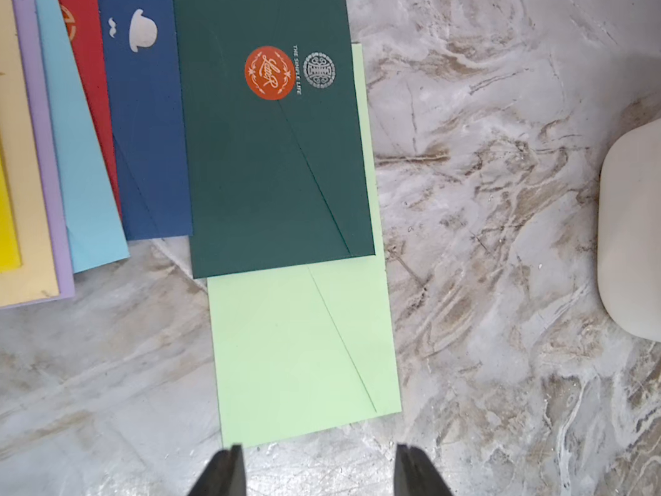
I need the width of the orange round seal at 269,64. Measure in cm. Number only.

3.0

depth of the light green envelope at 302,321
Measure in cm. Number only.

25.2

